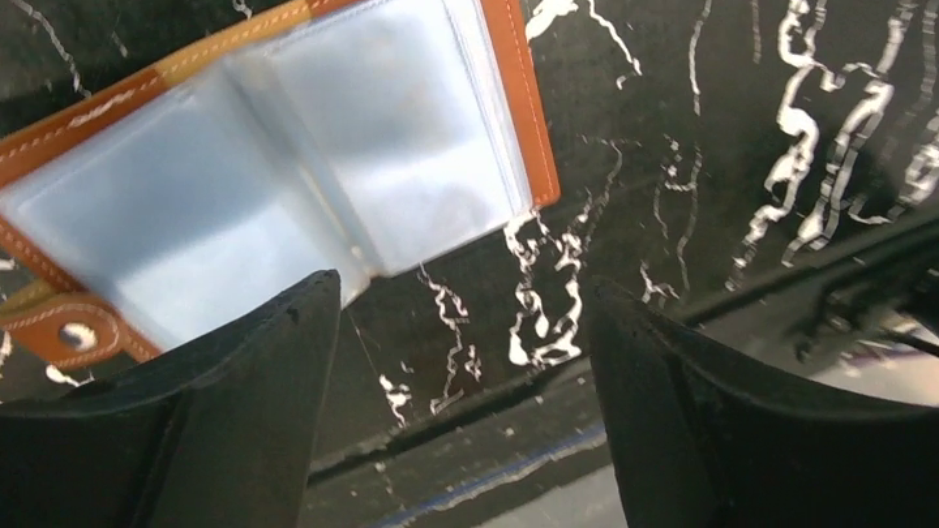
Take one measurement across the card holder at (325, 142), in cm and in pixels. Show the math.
Actual span ~ 15.4 cm
Opposite edges: (35, 271), (529, 63)
Span in the image = sqrt((529 - 35)**2 + (271 - 63)**2) = 536 px
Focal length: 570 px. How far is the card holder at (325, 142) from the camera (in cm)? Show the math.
Distance = focal length * actual span / span in the image = 570 * 15.4 / 536 = 16.4 cm
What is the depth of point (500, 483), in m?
0.363
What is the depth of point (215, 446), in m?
0.079
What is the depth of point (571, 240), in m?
0.250
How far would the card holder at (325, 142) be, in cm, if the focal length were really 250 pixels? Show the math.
Distance = focal length * actual span / span in the image = 250 * 15.4 / 536 = 7.2 cm
